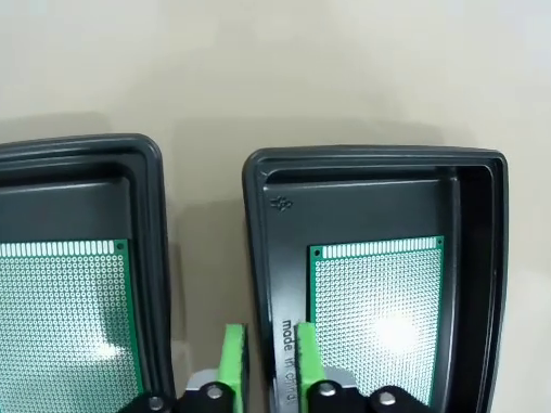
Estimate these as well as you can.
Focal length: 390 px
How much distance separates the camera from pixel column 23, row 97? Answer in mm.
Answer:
Roughly 143mm
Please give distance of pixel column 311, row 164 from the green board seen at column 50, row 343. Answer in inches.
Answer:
Roughly 5.4in
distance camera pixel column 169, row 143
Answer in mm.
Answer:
Roughly 163mm
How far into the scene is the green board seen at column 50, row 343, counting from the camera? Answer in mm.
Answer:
Roughly 148mm
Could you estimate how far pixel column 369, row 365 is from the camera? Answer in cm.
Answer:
Roughly 17.6cm
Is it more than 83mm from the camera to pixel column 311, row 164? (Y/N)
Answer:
Y
